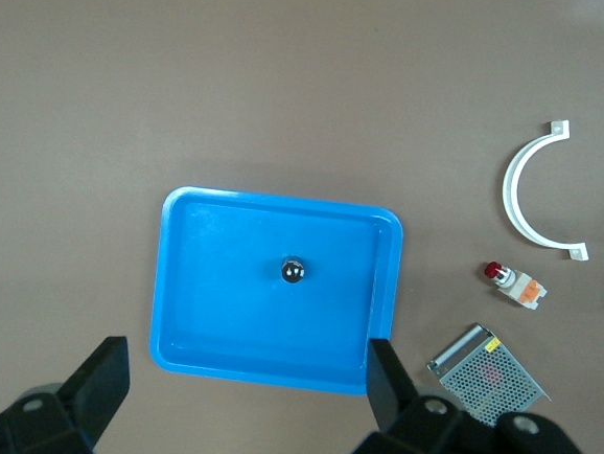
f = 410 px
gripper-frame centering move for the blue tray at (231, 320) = Left 5.1cm / down 14.0cm.
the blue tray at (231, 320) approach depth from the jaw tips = 41.7cm.
